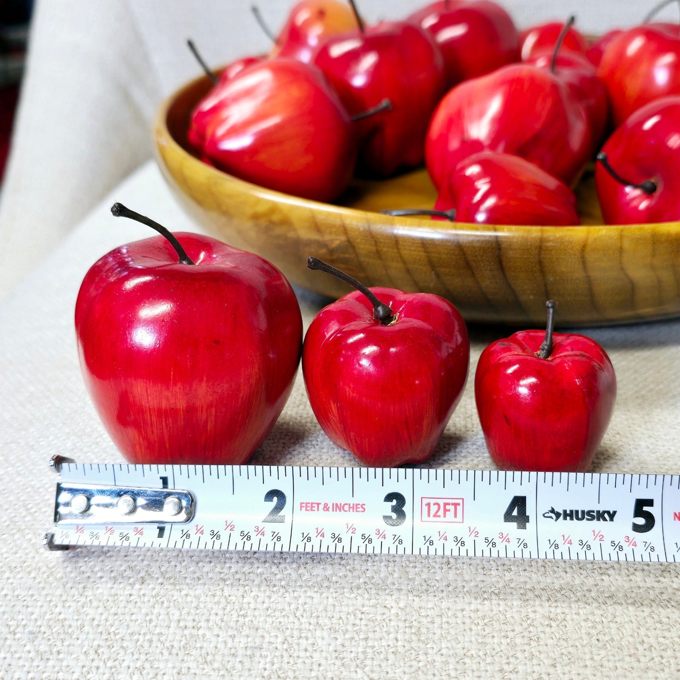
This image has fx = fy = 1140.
Input: Please compute the straight-line distance between pixel x=248, y=120 and pixel x=457, y=239. I need it in inches. No need to be exact. Number only.
Output: 3
Input: Where along the depth axis is the apple stem seen at x=377, y=304, counting from the camera (inches)? No need to be exact. Number only.
Output: 10
Input: Which one's nearer, pixel x=248, y=120 or the artificial apple seen at x=186, y=346?
Output: artificial apple seen at x=186, y=346
Input: distance camera pixel x=457, y=239
I need it in inches. No need to be exact. Number only.
Output: 11
Input: Depth-wise, which is further back, pixel x=638, y=553 or pixel x=369, y=230?
Output: pixel x=369, y=230
